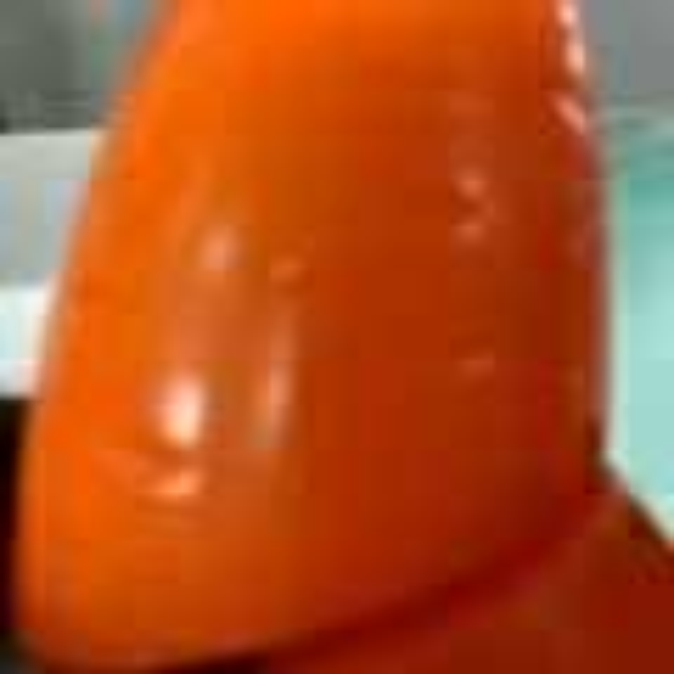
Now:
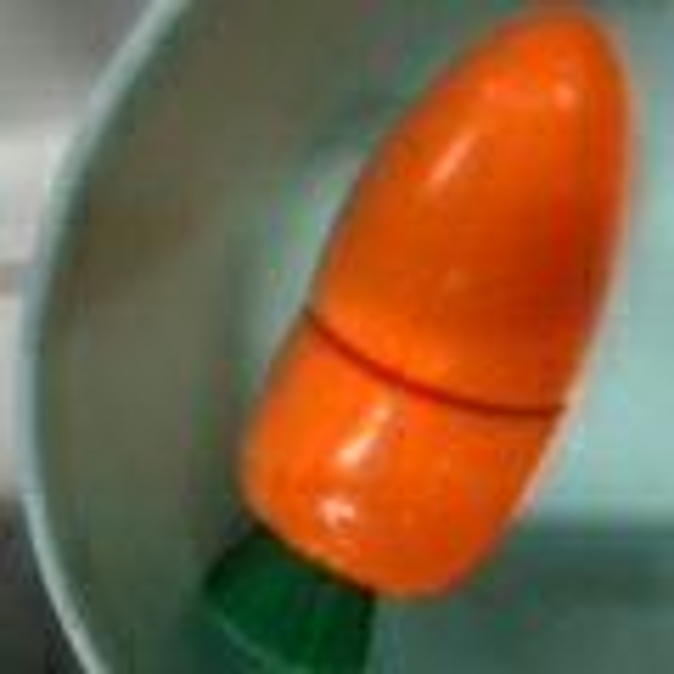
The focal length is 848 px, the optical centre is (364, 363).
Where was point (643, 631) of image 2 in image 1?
out of view
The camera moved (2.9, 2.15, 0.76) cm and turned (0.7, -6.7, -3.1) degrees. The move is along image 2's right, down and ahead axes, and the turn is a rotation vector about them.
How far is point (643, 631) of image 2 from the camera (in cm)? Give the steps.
Same point in image 1: out of view, so can't triangulate
Depth ≈ 13.8 cm
